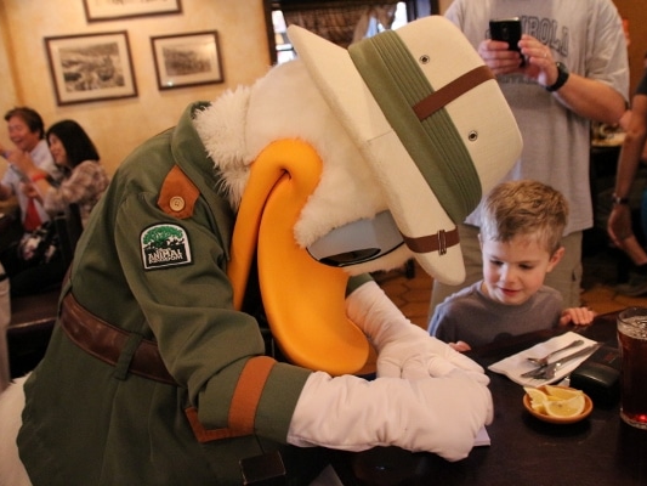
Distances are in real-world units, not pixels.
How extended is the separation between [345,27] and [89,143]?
212cm

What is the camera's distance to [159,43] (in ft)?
12.9

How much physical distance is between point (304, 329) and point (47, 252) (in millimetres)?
2670

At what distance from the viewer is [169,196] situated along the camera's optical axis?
79cm

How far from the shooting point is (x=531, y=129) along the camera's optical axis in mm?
1657

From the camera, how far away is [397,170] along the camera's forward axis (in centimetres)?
75

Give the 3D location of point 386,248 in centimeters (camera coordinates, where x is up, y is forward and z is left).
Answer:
(-1, 86, -9)

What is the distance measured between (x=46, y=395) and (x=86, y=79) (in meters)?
3.37

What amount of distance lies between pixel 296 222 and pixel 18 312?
2.14 metres

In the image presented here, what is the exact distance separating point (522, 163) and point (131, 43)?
121 inches

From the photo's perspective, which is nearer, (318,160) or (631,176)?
(318,160)

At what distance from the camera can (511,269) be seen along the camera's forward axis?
53.5 inches

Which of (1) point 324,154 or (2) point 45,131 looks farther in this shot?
(2) point 45,131

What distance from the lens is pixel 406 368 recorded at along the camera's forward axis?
96 cm

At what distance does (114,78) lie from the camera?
391 centimetres

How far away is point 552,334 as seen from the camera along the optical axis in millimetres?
1174

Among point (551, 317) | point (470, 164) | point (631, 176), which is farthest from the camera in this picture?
point (631, 176)

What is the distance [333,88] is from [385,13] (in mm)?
4082

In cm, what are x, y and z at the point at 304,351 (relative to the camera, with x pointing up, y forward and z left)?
(-16, 86, 3)

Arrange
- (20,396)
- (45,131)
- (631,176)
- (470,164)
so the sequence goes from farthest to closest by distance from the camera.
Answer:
(45,131) → (631,176) → (20,396) → (470,164)

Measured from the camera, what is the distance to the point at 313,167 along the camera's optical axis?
777mm

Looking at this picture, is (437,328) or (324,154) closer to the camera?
(324,154)

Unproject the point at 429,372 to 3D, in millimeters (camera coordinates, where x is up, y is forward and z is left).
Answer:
(-204, 930, -167)
